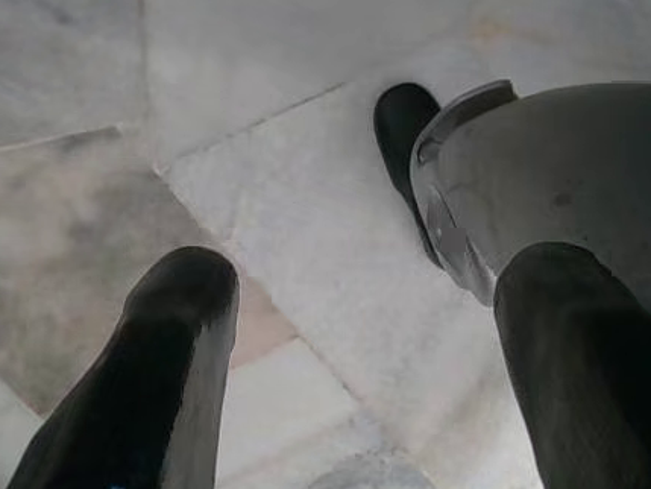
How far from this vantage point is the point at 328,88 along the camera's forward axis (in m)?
0.541

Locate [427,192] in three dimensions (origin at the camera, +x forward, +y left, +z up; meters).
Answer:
(0.448, -0.074, 0.038)

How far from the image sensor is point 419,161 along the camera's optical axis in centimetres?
46.6

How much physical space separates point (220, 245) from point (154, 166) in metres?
0.094

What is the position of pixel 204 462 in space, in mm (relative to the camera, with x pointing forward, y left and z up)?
(78, 16, -28)

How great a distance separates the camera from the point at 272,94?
21.35 inches

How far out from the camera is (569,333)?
77 mm

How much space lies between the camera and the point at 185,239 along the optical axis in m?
0.570

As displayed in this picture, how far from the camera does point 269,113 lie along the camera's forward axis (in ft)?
1.792

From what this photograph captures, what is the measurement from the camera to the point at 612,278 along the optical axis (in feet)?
0.289

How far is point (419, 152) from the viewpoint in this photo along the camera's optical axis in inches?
18.23

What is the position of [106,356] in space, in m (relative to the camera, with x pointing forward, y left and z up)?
(0.067, 0.024, -0.012)

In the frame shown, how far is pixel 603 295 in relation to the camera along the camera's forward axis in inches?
3.19
